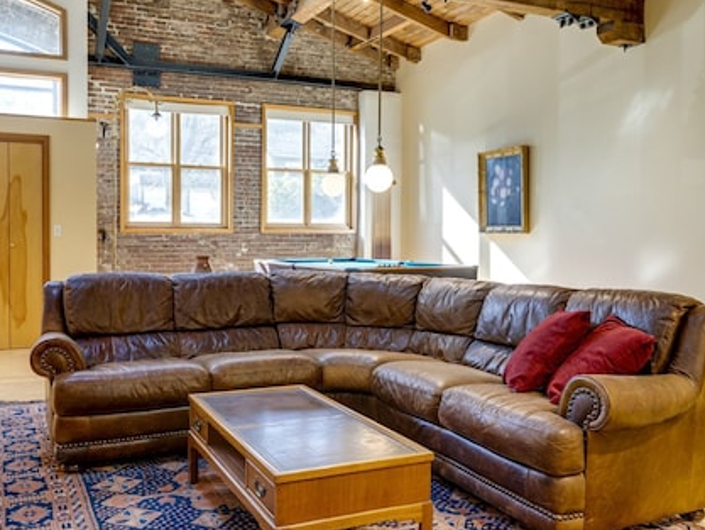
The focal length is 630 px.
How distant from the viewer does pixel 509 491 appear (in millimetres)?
2591

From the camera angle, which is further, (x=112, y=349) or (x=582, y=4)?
(x=582, y=4)

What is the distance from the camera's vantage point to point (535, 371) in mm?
2958

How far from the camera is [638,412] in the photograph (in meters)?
2.44

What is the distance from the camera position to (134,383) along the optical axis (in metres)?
3.17

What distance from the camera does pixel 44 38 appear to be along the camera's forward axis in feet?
22.5

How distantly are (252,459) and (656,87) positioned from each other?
19.6 feet

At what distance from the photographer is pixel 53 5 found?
6.81 metres

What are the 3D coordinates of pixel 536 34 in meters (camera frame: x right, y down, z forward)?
(2.24, -2.81, 7.85)

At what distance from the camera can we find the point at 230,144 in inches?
363

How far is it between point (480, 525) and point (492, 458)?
270 mm

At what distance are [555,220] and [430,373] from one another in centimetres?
498

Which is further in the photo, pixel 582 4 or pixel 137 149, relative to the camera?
pixel 137 149

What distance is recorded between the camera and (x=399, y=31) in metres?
9.70

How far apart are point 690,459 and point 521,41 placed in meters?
6.52

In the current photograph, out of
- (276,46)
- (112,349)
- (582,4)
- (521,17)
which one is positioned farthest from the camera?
(276,46)

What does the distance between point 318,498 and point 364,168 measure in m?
8.35

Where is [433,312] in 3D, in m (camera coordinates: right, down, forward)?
(0.50, 0.30, 4.05)

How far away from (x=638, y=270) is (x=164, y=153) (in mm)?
6198

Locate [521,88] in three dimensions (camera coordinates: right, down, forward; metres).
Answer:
(2.11, -2.22, 8.10)

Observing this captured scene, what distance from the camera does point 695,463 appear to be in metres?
2.71

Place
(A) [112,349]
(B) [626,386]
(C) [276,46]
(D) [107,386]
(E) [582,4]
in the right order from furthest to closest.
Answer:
(C) [276,46]
(E) [582,4]
(A) [112,349]
(D) [107,386]
(B) [626,386]

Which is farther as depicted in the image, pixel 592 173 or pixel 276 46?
pixel 276 46
